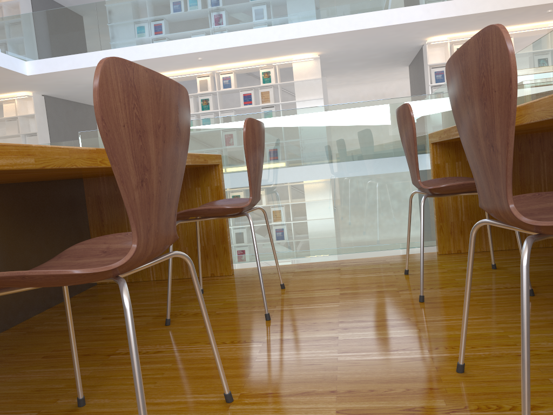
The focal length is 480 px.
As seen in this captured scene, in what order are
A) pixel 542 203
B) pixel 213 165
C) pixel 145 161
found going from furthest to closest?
pixel 213 165
pixel 542 203
pixel 145 161

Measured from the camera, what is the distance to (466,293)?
3.48ft

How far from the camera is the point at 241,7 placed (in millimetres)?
7092

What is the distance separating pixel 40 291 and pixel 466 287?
1747 millimetres

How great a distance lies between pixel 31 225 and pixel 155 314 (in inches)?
27.2

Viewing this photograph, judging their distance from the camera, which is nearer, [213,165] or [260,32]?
[213,165]

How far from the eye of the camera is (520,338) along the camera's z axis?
50.1 inches

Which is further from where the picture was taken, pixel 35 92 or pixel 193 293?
pixel 35 92

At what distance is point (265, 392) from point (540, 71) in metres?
2.65

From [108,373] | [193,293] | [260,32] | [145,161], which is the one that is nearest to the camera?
[145,161]

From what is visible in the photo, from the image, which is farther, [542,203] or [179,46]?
[179,46]

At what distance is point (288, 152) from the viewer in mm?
2454

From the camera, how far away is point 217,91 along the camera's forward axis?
328 inches

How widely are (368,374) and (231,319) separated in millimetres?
652

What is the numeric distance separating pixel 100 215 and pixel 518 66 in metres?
2.78

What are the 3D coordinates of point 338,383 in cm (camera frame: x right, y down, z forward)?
(14, 41, 112)

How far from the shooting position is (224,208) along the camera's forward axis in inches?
64.7

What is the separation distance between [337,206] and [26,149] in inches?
68.4

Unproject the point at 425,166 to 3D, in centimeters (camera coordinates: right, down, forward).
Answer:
(75, -21, 242)

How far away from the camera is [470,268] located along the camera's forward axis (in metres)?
1.04

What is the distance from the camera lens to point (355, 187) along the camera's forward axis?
245 cm

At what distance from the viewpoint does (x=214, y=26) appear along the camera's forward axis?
7.17 meters

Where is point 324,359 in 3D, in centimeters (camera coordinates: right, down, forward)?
(13, 40, 127)
